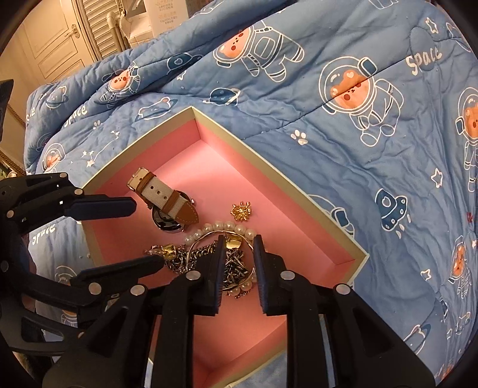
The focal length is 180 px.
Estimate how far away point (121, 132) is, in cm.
21.6
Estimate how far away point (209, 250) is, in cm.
13.9
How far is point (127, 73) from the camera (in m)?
0.21
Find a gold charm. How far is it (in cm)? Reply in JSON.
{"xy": [241, 211], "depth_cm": 15.5}
